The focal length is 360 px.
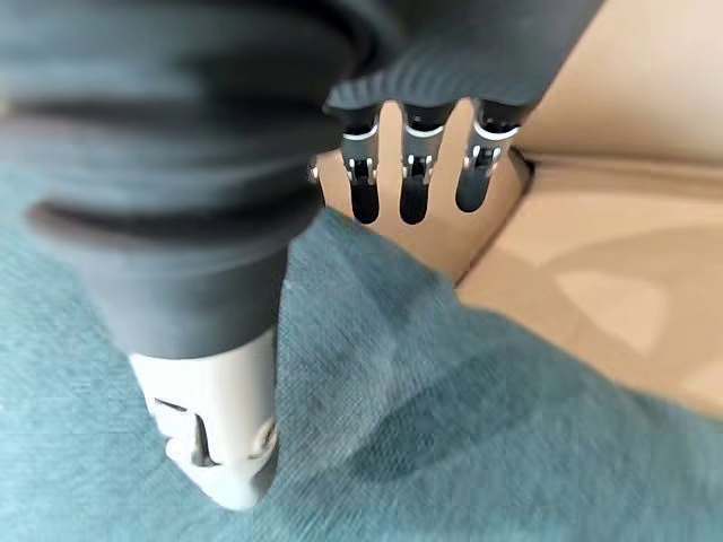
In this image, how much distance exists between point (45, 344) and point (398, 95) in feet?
0.46

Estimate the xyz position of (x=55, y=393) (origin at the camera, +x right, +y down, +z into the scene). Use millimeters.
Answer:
(-97, 35, 119)

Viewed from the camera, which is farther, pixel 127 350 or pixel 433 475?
pixel 433 475

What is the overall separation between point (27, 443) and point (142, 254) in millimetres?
116

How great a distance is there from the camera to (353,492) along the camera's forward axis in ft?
0.36

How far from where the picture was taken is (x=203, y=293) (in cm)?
5.4

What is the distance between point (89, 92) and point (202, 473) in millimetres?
78

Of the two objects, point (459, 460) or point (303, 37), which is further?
point (459, 460)

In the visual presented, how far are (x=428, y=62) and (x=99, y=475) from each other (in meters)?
0.15

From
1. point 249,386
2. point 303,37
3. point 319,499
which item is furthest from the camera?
point 319,499

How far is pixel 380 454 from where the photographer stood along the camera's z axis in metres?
0.12

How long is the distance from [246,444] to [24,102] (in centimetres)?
7.1

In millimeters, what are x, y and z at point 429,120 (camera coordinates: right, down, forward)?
(29, -57, 121)

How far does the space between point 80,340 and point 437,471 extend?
130 millimetres

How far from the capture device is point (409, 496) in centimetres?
11.0

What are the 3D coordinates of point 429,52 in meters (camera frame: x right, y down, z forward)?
(0.017, -0.046, 0.071)

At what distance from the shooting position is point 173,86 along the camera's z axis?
1.55 inches

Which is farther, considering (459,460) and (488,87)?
(459,460)

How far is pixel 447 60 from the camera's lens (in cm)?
7.3

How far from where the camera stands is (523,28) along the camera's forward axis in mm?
62

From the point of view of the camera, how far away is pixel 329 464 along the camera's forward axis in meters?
0.11

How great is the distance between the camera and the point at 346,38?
0.183 ft

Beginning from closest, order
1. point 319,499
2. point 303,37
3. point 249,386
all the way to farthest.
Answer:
point 303,37 → point 249,386 → point 319,499
